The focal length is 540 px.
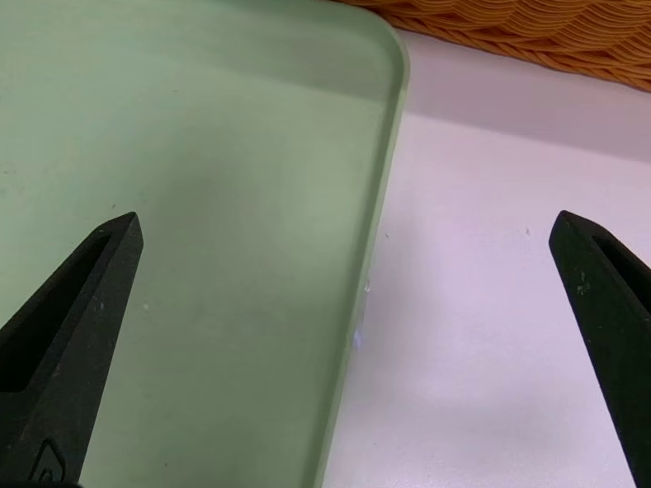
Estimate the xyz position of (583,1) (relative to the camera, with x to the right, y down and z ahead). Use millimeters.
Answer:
(95, -90, 203)

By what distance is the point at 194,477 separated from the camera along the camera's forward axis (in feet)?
0.66

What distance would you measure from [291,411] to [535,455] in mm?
98

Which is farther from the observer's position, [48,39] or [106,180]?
[48,39]

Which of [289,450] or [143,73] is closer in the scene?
[289,450]

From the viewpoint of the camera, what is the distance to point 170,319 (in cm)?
22.0

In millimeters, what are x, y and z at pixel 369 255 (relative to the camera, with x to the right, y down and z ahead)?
(18, 5, 229)

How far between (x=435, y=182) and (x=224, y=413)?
5.36 inches

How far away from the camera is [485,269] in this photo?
23.5cm

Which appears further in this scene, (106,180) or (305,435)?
(106,180)

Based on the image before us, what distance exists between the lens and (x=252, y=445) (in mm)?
207

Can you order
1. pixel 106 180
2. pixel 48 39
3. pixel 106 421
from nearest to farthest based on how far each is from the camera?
pixel 106 421 < pixel 106 180 < pixel 48 39

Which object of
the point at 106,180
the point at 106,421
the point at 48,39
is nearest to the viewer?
the point at 106,421

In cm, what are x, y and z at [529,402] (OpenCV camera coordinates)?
(8.2, 6.4, 21.9)

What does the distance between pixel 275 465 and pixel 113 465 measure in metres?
0.06

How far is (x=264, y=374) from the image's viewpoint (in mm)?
216

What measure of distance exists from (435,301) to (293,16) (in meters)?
0.15

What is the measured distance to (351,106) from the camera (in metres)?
0.25

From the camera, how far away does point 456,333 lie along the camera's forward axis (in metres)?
0.23

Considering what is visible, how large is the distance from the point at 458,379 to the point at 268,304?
0.08 metres

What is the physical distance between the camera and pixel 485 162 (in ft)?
0.82

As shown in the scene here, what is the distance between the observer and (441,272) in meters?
0.23

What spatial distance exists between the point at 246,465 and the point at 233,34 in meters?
0.20
